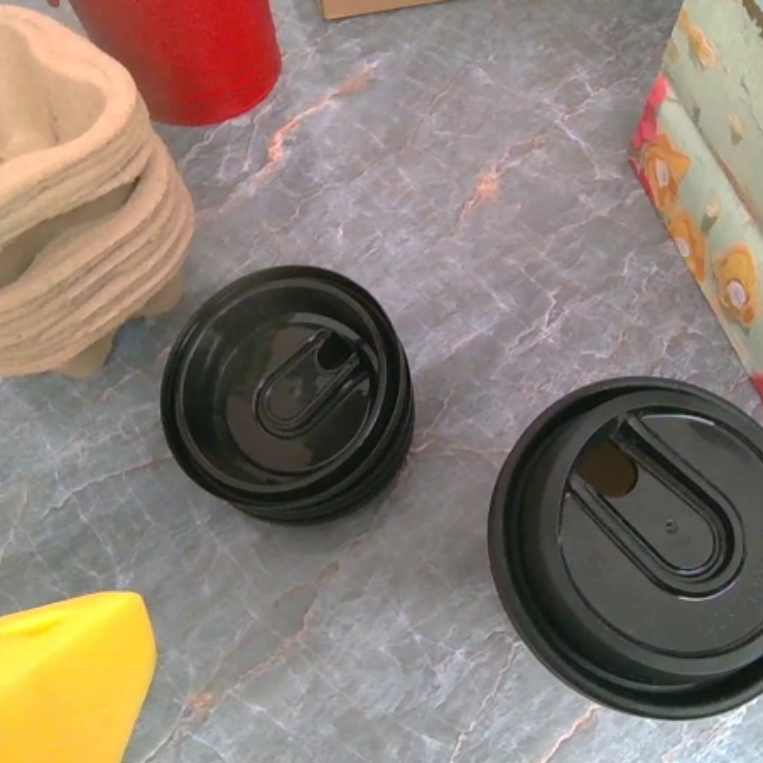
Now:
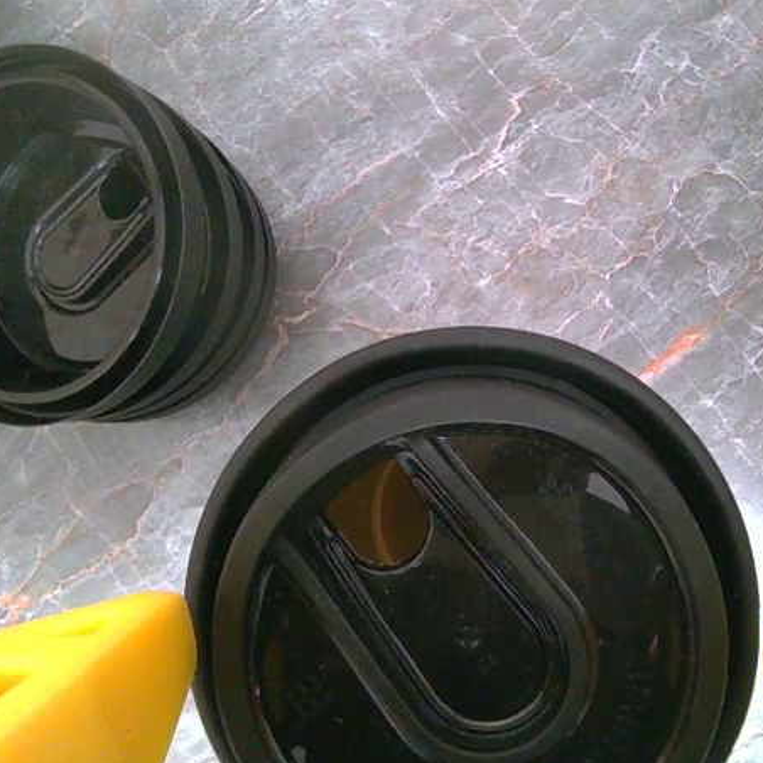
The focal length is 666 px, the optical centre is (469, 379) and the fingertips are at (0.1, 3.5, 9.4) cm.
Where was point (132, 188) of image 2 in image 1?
[342, 349]
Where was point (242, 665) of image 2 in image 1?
[560, 554]
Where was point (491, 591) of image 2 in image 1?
[676, 501]
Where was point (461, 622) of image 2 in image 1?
[666, 518]
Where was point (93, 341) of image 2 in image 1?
[305, 455]
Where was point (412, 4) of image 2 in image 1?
[475, 242]
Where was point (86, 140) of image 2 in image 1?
[296, 325]
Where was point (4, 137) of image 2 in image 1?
[242, 325]
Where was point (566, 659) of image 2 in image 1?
[728, 527]
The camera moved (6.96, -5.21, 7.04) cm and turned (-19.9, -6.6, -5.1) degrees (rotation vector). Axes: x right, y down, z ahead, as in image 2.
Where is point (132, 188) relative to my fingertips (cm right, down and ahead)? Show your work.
Same point in image 1: (342, 349)
Lens distortion: small
With the camera's turn undone = (342, 349) rotated by (19.9, 6.6, 5.1) degrees = (428, 97)
Parallax in x = 428 - 132 = 296 px
Pixels from centre = 428 - 469 = -41 px
Depth = (focal length * move right - pixels from centre * move ahead) / parallax = (666 * 6.96 - (-41) * 7.04) / 296 = (4635.36 - (-288.64)) / 296 = 4924 / 296 = 16.6 cm
Right of the camera = (x - centre x) * depth / focal length = (132 - 469) * 16.6 / 666 = -8.4 cm
Down from the camera = (y - centre y) * depth / focal length = (188 - 379) * 16.6 / 666 = -4.8 cm
From the fingertips = (right, down, depth) - fingertips = (-8.4, -4.8, 16.6) - (0.1, 3.5, 9.4) = (-8.5, -8.3, 7.2) cm
Between the fingers? no
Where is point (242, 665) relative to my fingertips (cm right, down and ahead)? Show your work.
Same point in image 1: (560, 554)
Lens distortion: small
With the camera's turn undone = (560, 554) rotated by (19.9, 6.6, 5.1) degrees = (631, 331)
Parallax in x = 631 - 242 = 389 px
Pixels from centre = 631 - 469 = 162 px
Depth = (focal length * move right - pixels from centre * move ahead) / parallax = (666 * 6.96 - 162 * 7.04) / 389 = (4635.36 - 1140.48) / 389 = 3494.88 / 389 = 9.0 cm
Right of the camera = (x - centre x) * depth / focal length = (242 - 469) * 9.0 / 666 = -3.1 cm
Down from the camera = (y - centre y) * depth / focal length = (665 - 379) * 9.0 / 666 = 3.9 cm
From the fingertips = (right, down, depth) - fingertips = (-3.1, 3.9, 9.0) - (0.1, 3.5, 9.4) = (-3.2, 0.4, -0.4) cm
Between the fingers? maybe
